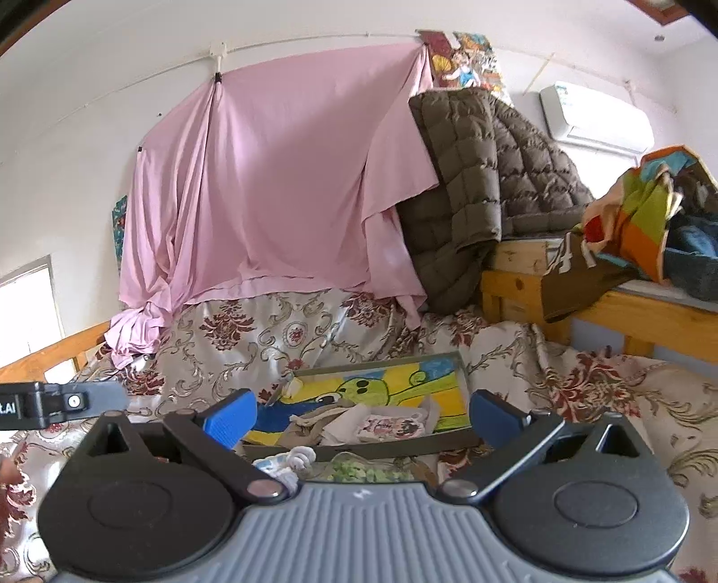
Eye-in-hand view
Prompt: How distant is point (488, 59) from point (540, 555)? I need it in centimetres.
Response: 177.3

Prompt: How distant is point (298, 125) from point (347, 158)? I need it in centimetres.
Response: 24.2

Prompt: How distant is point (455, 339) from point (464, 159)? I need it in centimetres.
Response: 42.6

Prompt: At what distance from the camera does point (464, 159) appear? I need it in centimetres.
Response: 71.3

